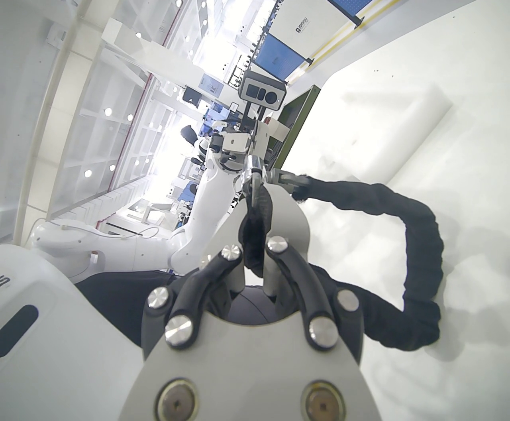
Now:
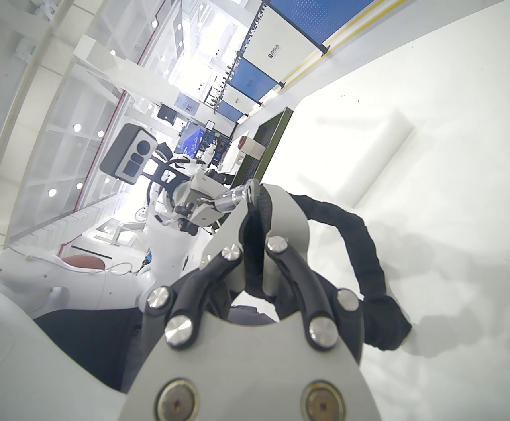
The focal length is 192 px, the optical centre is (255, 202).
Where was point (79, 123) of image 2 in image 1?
[110, 107]
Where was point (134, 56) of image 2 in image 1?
[159, 38]
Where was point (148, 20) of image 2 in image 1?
[172, 0]
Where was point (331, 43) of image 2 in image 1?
[366, 14]
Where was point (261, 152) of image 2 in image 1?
[285, 133]
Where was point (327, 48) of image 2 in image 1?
[361, 19]
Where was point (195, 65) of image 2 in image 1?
[219, 45]
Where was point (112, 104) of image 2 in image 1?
[140, 87]
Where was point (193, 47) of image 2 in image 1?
[217, 25]
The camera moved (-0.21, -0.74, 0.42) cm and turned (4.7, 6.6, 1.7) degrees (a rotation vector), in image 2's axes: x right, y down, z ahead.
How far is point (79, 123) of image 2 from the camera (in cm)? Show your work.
Match in image 1: (110, 107)
Lens distortion: too large to triangulate
Estimated depth ~ 449.5 cm
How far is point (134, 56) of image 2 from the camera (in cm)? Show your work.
Match in image 1: (159, 38)
Lens distortion: too large to triangulate
Estimated depth ~ 500.0 cm
